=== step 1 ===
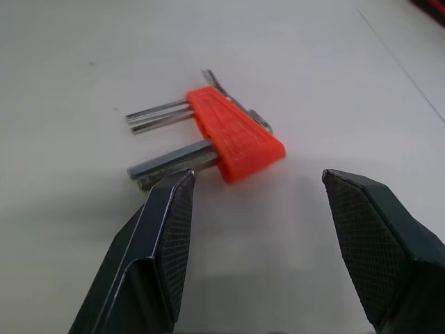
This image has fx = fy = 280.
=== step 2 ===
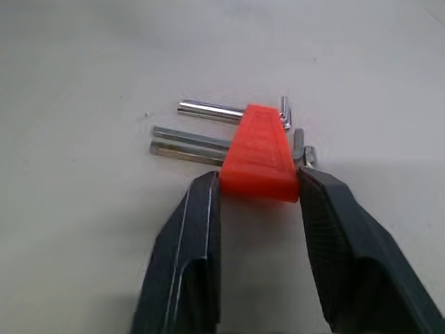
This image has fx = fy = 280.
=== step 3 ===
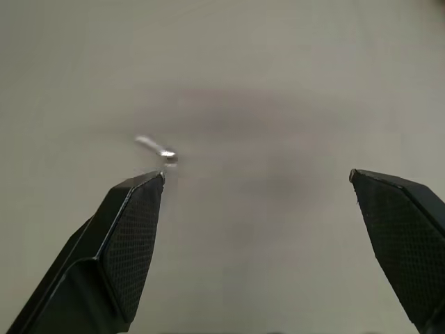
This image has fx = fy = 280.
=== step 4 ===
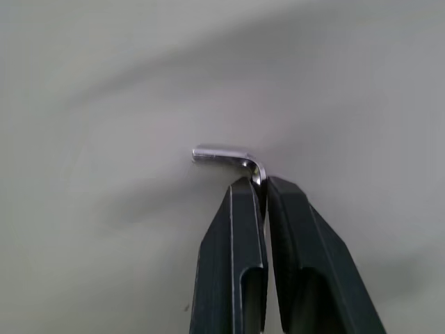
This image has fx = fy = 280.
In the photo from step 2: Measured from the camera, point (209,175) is 9 centimetres away.
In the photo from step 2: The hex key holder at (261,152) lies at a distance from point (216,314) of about 6 centimetres.
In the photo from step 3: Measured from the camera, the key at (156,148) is 16 centimetres away.
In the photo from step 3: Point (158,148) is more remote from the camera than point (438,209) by 10 centimetres.
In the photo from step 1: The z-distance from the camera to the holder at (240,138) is 12 centimetres.
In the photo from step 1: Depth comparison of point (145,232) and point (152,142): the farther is point (152,142).
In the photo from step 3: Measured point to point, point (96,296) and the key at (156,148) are 11 centimetres apart.
